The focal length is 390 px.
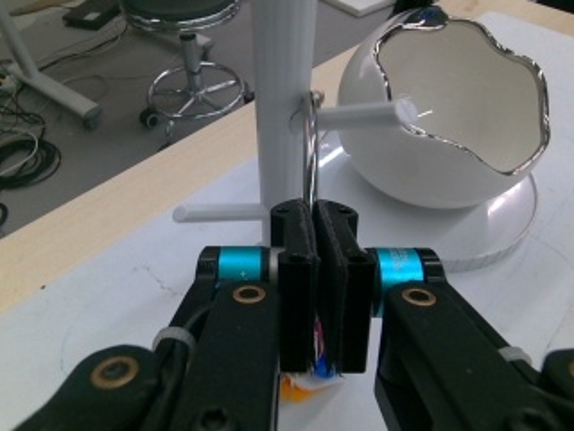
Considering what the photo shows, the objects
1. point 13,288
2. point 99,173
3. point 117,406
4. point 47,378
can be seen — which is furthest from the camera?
point 99,173

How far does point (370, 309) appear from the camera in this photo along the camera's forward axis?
0.256 feet

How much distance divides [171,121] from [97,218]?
1.17m

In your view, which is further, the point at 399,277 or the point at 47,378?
the point at 47,378

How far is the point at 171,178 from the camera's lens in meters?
0.34

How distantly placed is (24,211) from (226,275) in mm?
1328

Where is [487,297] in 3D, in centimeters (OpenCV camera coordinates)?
(12.7, 5.2, 25.1)

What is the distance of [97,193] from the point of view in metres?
0.33

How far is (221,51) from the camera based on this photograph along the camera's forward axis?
1.65m

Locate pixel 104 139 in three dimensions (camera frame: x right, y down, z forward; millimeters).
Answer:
(-649, -272, 1358)

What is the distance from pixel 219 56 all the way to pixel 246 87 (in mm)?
290

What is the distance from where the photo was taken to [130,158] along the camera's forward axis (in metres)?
1.30

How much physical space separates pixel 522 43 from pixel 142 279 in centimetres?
48.7

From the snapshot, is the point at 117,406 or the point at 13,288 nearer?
the point at 117,406

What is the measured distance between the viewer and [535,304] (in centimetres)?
24.9

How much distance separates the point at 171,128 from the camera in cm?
137.5

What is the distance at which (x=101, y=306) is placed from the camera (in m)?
0.24
